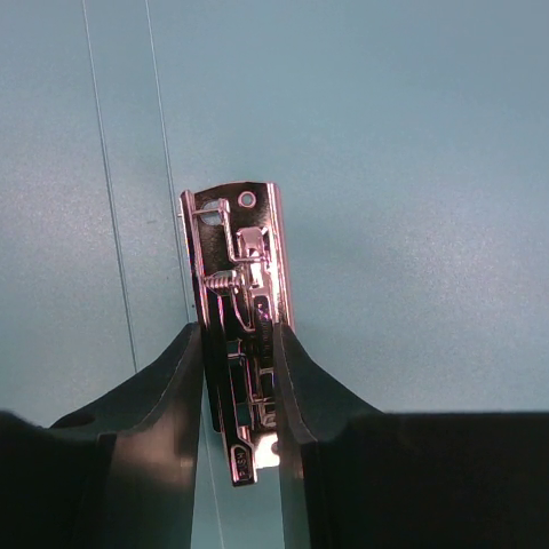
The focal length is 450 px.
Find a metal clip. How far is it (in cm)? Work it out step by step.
Pixel: (235, 231)
Edges: (227, 183), (268, 465)
Apparent span = sqrt((268 - 227)^2 + (465 - 183)^2) = 285 px
Physical span: about 9.4 cm
Depth = focal length * physical span / apparent span = 450 * 9.4 / 285 = 14.8 cm
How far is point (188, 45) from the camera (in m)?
0.149
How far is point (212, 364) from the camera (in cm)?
14.5
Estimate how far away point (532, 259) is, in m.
0.153
